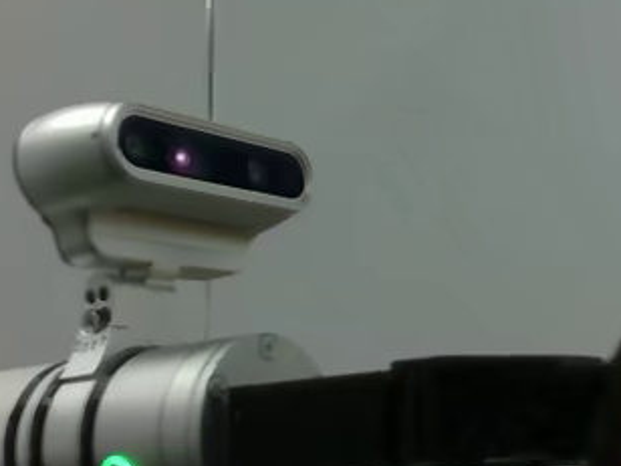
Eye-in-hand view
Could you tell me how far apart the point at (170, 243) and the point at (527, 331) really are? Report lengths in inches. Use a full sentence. The point at (527, 331) lies at a distance from the point at (170, 243) of about 16 in.
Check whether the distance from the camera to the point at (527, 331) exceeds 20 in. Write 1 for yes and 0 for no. 1
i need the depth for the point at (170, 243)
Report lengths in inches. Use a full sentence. The camera sees the point at (170, 243) at a depth of 17 in.
